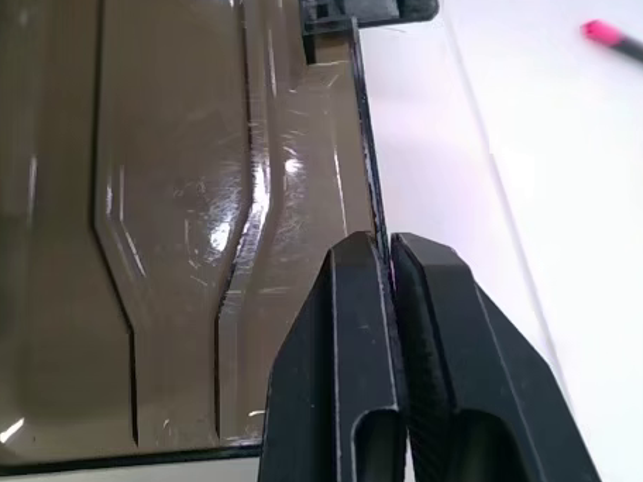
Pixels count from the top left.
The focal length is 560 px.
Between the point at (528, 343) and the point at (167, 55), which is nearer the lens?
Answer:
The point at (528, 343).
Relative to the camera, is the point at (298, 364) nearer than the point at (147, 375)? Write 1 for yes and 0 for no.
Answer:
1
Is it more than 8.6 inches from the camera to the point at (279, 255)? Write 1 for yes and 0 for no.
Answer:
0
